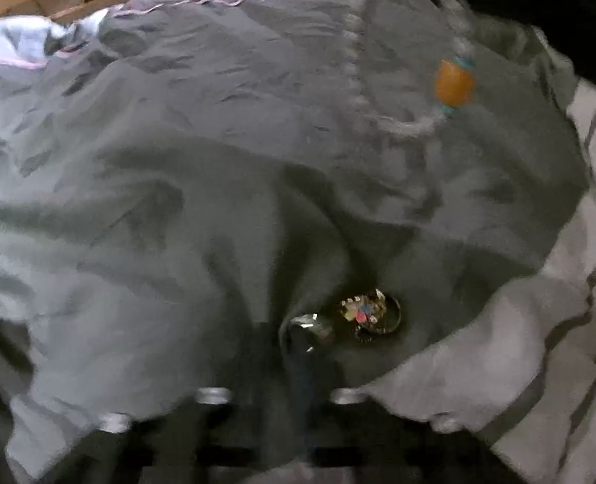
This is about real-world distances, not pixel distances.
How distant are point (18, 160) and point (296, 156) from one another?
19.5 cm

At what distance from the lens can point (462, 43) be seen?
0.243ft

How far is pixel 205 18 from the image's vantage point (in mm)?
315

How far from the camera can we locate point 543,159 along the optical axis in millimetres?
212

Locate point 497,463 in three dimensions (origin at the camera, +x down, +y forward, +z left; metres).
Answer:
(0.051, 0.051, -0.048)

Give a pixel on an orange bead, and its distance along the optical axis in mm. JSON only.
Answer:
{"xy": [454, 80], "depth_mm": 82}

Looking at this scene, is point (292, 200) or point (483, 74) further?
point (483, 74)

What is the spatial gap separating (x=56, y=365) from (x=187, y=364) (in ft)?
0.193

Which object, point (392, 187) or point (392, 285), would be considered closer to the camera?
point (392, 285)

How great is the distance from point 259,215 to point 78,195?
0.324 ft

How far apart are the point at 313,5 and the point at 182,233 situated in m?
0.419

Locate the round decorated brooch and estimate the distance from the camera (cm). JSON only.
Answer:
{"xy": [371, 311], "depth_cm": 13.1}

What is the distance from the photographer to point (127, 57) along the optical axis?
251mm

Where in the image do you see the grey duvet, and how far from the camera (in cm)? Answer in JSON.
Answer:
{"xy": [161, 163], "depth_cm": 14.4}

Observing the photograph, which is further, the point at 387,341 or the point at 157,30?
the point at 157,30

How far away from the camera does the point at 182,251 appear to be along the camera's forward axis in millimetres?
135

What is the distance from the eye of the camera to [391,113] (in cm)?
22.7

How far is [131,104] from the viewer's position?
0.519 ft

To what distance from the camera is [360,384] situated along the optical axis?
116 millimetres

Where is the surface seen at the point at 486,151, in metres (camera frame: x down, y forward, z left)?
(-0.072, 0.211, -0.146)
